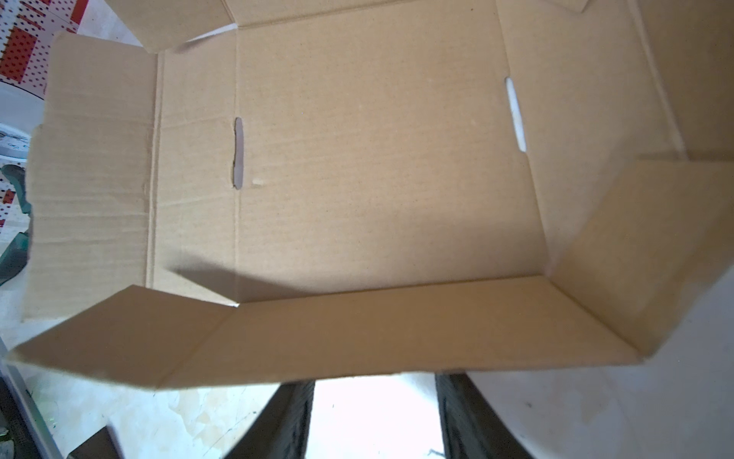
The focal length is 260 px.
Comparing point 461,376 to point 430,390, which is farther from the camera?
point 430,390

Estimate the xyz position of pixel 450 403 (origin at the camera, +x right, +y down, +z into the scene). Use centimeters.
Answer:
(2.5, 5.3, 8.1)

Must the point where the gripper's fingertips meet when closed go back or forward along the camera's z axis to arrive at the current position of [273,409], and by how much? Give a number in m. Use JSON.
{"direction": "back", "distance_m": 0.028}

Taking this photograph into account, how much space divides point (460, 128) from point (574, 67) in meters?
0.057

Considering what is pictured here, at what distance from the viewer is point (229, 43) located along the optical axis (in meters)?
0.179

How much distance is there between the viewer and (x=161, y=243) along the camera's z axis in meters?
0.162

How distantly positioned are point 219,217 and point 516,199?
167mm

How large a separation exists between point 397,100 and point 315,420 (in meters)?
0.177

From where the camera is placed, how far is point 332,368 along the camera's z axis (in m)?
0.080

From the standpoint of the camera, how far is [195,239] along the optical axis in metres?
0.159

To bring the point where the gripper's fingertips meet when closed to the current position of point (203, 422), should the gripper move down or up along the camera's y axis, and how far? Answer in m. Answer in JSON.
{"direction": "down", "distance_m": 0.078}

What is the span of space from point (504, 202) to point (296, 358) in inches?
4.36

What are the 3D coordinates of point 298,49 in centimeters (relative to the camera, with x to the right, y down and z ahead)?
(-4.7, -10.4, 16.5)

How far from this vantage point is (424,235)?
131mm

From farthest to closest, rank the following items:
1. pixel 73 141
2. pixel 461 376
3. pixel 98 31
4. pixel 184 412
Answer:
pixel 98 31 → pixel 184 412 → pixel 73 141 → pixel 461 376

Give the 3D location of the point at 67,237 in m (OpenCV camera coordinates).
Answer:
(-0.185, 0.008, 0.156)

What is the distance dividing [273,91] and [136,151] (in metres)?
0.103

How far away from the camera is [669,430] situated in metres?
0.095

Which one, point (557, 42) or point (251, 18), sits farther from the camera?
point (251, 18)

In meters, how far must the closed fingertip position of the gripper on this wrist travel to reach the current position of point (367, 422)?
0.064

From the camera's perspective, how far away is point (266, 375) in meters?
0.079

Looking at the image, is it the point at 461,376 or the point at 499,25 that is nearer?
the point at 461,376

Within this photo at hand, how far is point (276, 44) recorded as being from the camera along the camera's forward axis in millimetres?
169

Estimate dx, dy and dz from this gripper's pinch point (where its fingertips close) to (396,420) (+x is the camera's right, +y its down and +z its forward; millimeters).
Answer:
(13, 44, 37)

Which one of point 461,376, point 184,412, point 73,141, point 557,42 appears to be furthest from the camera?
point 184,412

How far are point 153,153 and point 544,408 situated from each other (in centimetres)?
26.1

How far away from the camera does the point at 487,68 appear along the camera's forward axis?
13.8cm
